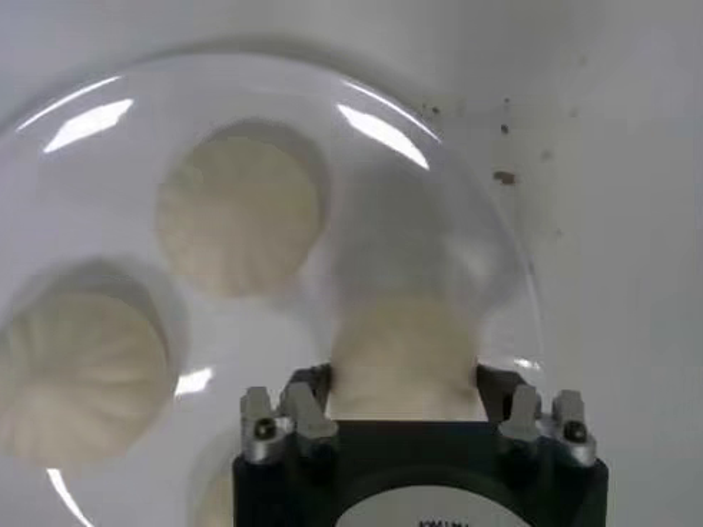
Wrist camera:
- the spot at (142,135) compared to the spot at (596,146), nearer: spot at (142,135)
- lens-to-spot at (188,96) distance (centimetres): 24.4
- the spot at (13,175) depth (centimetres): 22.9
